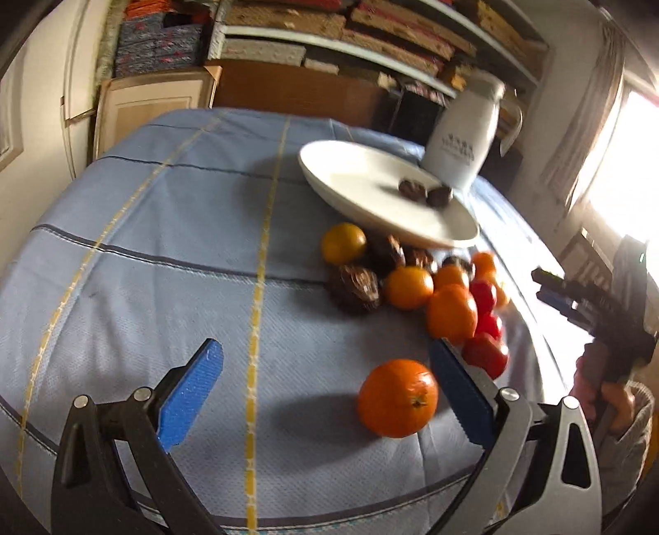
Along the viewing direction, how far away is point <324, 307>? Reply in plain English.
It's roughly 18 cm from the lens.
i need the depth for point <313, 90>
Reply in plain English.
Point <313, 90> sits about 97 cm away.
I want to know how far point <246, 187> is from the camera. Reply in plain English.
27 cm.
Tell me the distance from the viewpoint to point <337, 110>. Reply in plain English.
105 cm, roughly.
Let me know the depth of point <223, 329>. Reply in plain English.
Somewhere near 15 cm.
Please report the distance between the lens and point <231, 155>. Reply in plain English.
About 32 cm from the camera.
